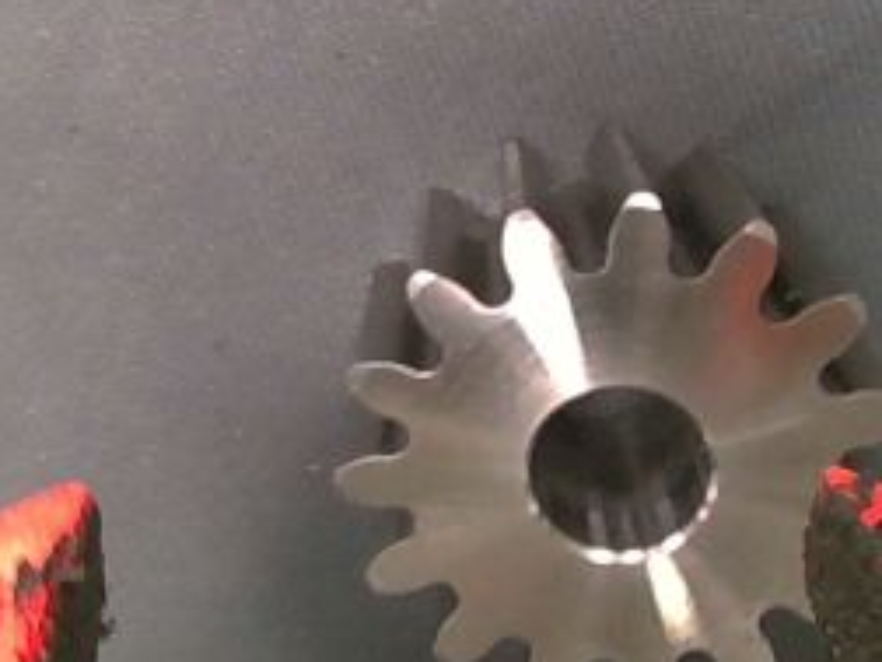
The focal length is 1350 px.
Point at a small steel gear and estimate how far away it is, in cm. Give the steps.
Location: (610, 460)
Endpoints: (489, 650), (729, 231)
Size in pixels = √((729 − 489)² + (650 − 231)²) = 483 px
Physical size ≈ 4.7 cm
Depth = focal length × physical size / size in pixels = 1350 × 4.7 / 483 = 13.1 cm
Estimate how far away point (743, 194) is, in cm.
14.3
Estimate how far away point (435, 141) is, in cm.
14.7
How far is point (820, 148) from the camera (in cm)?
14.3
